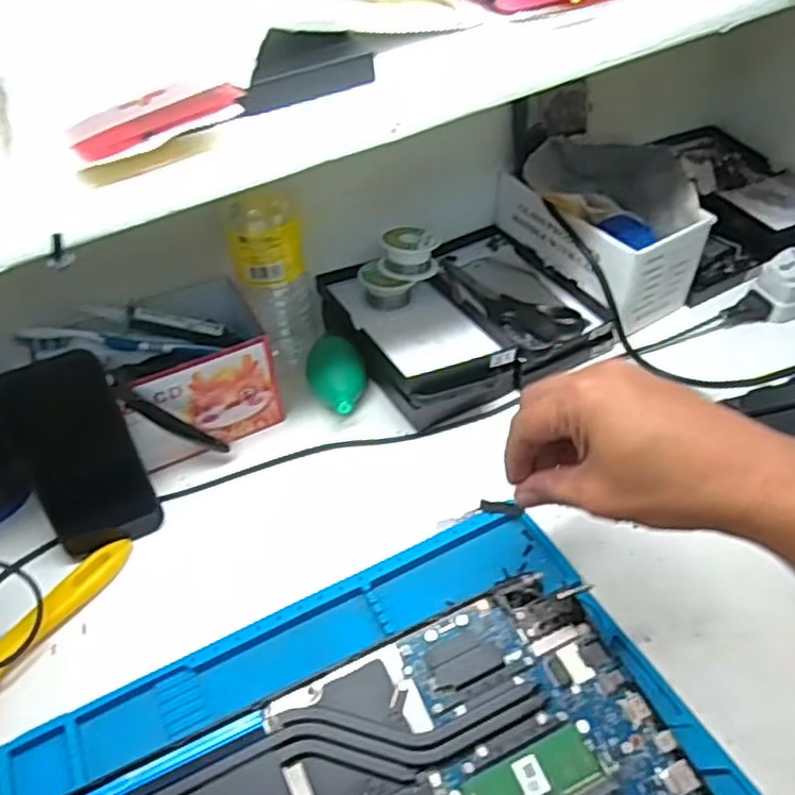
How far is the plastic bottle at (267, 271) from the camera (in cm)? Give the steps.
Edges: (254, 193), (294, 372)
Actual size parallel to the image plane ≈ 15.8 cm
Size in pixels = √((294 − 254)² + (372 − 193)²) = 183 px
Focal length ≈ 680 px
Distance = focal length × actual size ÷ size in pixels = 680 × 15.8 ÷ 183 = 58.7 cm
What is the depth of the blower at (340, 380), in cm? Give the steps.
Edges: (337, 335), (337, 415)
Actual size parallel to the image plane ≈ 6.8 cm
Size in pixels = 415 − 335 = 80 px
Distance = focal length × actual size ÷ size in pixels = 680 × 6.8 ÷ 80 = 57.8 cm
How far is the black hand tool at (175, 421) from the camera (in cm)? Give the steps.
Edges: (108, 380), (228, 452)
Actual size parallel to the image plane ≈ 10.6 cm
Size in pixels = √((228 − 108)² + (452 − 380)²) = 140 px
Distance = focal length × actual size ÷ size in pixels = 680 × 10.6 ÷ 140 = 51.5 cm
